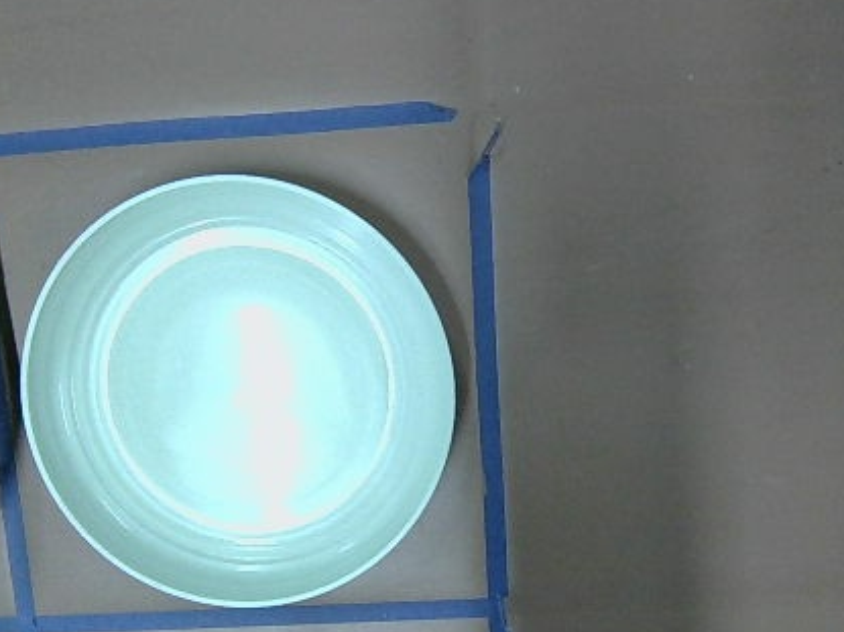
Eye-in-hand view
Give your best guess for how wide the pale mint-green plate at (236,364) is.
Just about 7.6 inches.
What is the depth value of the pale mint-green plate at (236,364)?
That's 17.4 inches.
